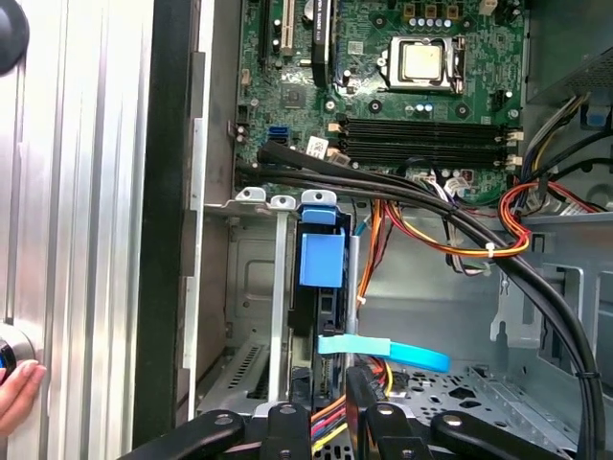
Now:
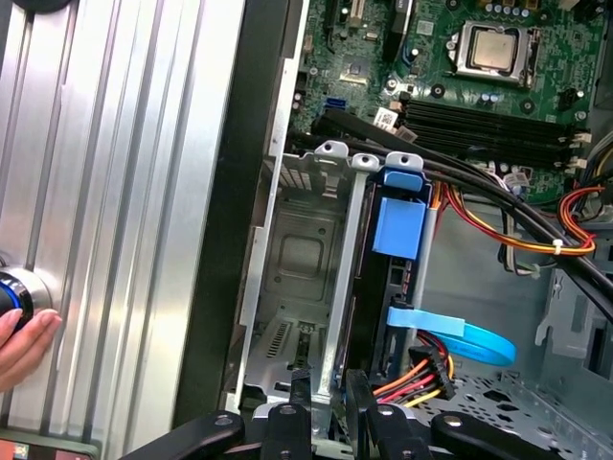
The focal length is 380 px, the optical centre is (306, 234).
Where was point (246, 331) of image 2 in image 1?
[190, 373]
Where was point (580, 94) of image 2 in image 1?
[509, 94]
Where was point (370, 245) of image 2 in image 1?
[297, 279]
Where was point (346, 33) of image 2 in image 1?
[280, 62]
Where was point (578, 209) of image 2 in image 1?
[521, 204]
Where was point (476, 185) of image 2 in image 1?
[412, 198]
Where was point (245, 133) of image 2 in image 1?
[164, 194]
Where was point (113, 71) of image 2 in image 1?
[66, 124]
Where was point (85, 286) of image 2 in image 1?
[65, 332]
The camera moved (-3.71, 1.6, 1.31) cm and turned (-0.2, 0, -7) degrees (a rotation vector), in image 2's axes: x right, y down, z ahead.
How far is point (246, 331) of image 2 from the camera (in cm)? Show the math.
Match in image 1: (190, 373)
Lens distortion: small
With the camera's turn undone = (190, 373) rotated by (0.2, 0, 7) degrees = (174, 356)
Shift in x = 174 - 246 = -72 px
Pixels from centre = 174 - 306 = -132 px
Depth = (focal length * move right - pixels from centre * move ahead) / shift = (380 * (-3.71) - (-132) * 1.31) / (-72) = (-1409.8 - (-172.92)) / (-72) = -1236.88 / (-72) = 17.2 cm
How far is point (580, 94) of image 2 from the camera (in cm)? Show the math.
Match in image 1: (509, 94)
Lens distortion: small
With the camera's turn undone = (509, 94) rotated by (0.2, 0, 7) degrees = (525, 118)
Shift in x = 525 - 580 = -55 px
Pixels from centre = 525 - 306 = 219 px
Depth = (focal length * move right - pixels from centre * move ahead) / shift = (380 * (-3.71) - 219 * 1.31) / (-55) = (-1409.8 - 286.89) / (-55) = -1696.69 / (-55) = 30.8 cm
